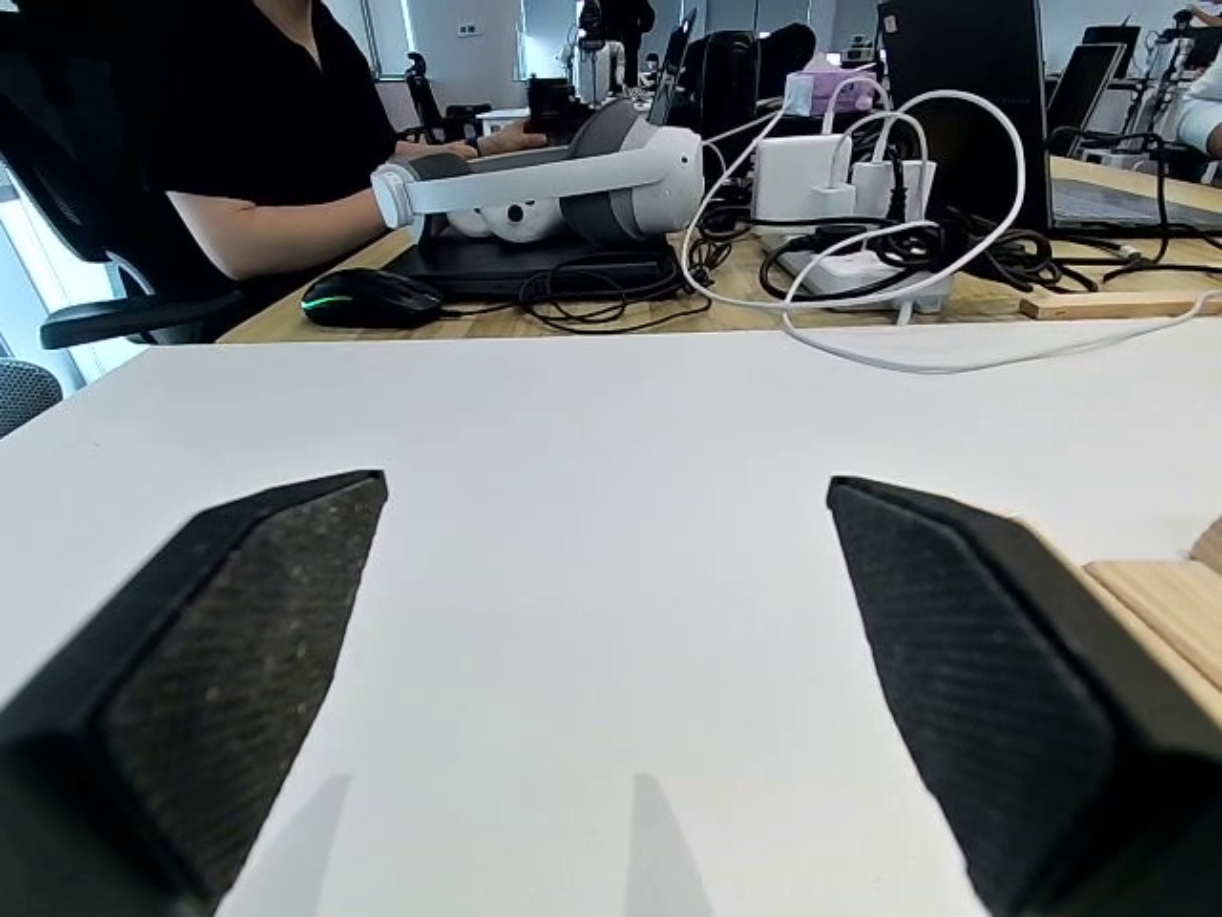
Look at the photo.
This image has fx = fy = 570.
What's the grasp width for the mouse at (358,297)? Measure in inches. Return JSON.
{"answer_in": 2.0}
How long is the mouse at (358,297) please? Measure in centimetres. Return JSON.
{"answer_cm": 11.6}
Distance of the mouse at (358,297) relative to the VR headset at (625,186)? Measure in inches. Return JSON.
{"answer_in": 9.4}
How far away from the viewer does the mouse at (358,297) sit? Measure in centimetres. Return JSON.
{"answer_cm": 46.7}
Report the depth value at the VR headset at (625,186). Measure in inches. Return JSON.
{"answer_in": 19.2}
